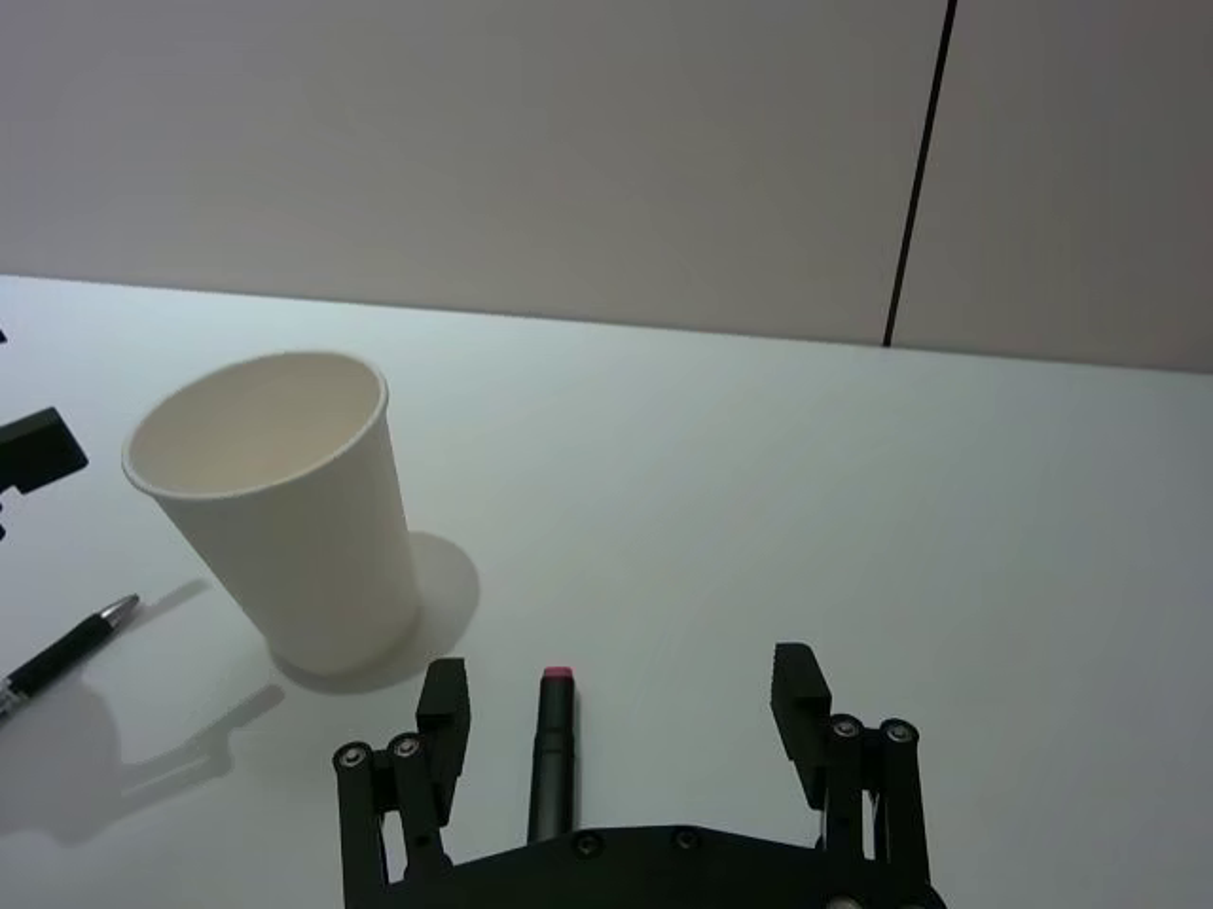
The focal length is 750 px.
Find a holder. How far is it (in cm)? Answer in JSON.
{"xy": [306, 514], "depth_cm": 24.6}
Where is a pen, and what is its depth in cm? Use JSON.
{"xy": [552, 760], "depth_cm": 26.2}
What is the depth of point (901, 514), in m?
0.365
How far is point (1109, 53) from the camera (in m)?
0.344
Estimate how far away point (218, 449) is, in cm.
28.5
